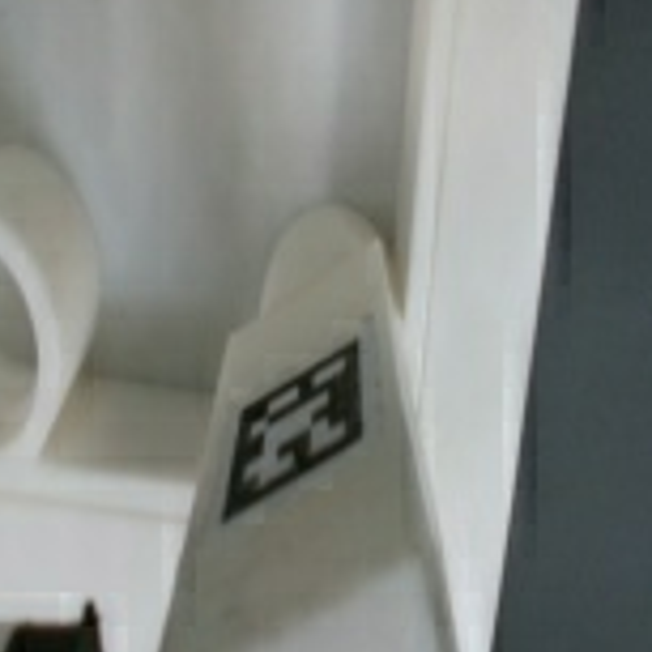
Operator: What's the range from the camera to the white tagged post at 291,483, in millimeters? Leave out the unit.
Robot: 88
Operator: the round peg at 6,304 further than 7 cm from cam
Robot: yep
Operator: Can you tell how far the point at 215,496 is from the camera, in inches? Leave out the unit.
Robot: 3.8
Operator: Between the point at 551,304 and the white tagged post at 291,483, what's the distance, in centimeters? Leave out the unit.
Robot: 9.4
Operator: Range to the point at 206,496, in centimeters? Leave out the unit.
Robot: 9.7
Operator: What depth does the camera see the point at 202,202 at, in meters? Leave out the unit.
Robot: 0.151
